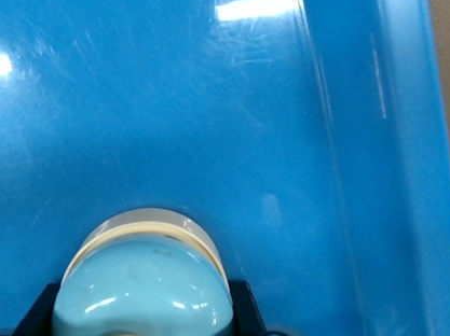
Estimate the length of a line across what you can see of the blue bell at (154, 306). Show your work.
Actual size ≈ 5.3 cm
Edges: (54, 306), (232, 306)
Size in pixels = 232 - 54 = 178 px
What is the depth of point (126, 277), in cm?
11.9
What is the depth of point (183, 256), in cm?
12.6
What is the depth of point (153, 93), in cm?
14.4
